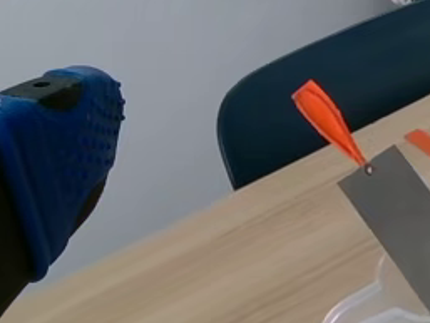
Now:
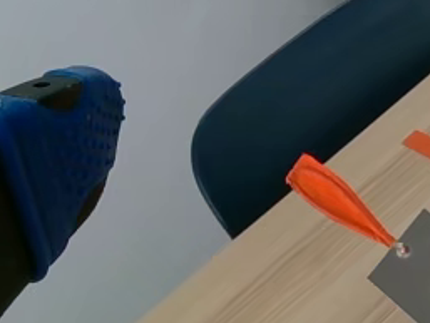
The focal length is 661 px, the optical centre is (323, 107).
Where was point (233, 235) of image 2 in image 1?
[236, 187]
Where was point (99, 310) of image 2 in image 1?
[100, 253]
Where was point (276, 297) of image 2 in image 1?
[263, 236]
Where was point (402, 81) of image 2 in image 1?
[418, 93]
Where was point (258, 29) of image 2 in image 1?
[304, 40]
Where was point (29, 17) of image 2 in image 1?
out of view
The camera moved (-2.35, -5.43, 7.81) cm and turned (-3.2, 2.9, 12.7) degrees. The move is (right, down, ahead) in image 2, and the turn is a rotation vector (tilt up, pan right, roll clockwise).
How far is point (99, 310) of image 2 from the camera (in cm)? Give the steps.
In image 1: (100, 253)
Lens distortion: small
Corrected for the turn = (100, 253) rotated by (3.2, -2.9, -12.7) degrees = (99, 266)
Shift in y = 266 - 310 = -44 px
Pixels from centre = 266 - 107 = 159 px
Depth = (focal length × move down - pixels from centre × move ahead) / shift = (661 × (-5.43) - 159 × 7.81) / (-44) = (-3589.23 - 1241.79) / (-44) = -4831.02 / (-44) = 109.8 cm
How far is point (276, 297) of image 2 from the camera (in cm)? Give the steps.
In image 1: (263, 236)
Lens distortion: small
Corrected for the turn = (263, 236) rotated by (3.2, -2.9, -12.7) degrees = (256, 212)
Shift in y = 212 - 297 = -85 px
Pixels from centre = 212 - 107 = 105 px
Depth = (focal length × move down - pixels from centre × move ahead) / shift = (661 × (-5.43) - 105 × 7.81) / (-85) = (-3589.23 - 820.05) / (-85) = -4409.28 / (-85) = 51.9 cm
